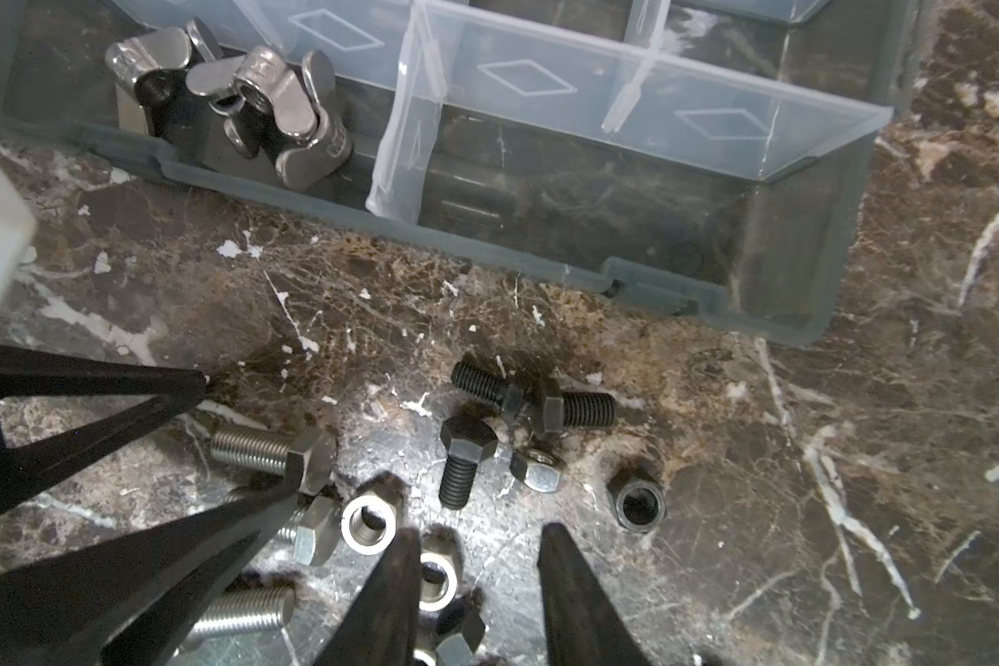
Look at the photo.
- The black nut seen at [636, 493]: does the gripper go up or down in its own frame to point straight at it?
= down
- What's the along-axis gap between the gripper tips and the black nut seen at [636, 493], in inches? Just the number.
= 2.2
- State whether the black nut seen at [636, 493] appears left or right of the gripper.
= right
